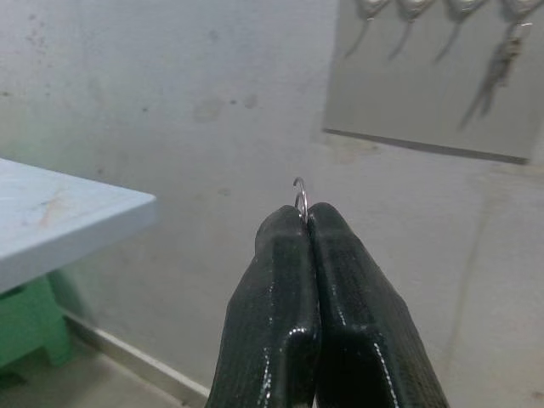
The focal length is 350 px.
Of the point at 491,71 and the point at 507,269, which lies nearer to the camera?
The point at 491,71
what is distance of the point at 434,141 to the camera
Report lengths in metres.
~0.502 meters
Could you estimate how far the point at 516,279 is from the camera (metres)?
~0.507 meters
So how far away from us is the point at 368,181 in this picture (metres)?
~0.567 meters
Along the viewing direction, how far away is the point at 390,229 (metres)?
~0.575 meters
